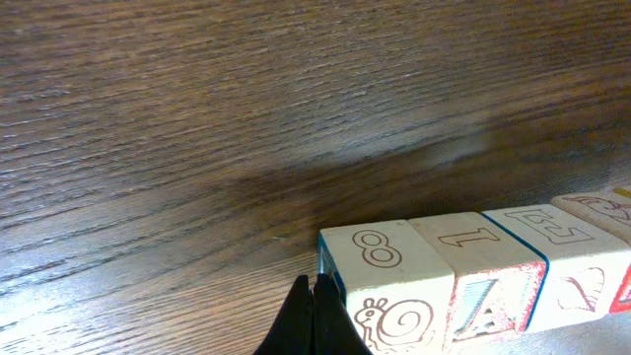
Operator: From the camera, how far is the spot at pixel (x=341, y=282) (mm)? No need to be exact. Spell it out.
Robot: eighty-two millimetres
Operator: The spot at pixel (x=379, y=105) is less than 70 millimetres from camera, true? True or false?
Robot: false
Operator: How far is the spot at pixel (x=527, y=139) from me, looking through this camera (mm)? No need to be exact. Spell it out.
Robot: one hundred twenty-one millimetres
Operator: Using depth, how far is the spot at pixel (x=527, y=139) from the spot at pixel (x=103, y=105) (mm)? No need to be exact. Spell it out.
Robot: one hundred thirty-eight millimetres
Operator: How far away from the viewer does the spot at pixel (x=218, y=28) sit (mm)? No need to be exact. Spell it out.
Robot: seventy-six millimetres
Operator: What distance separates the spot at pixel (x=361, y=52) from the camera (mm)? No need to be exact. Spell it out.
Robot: eighty-nine millimetres
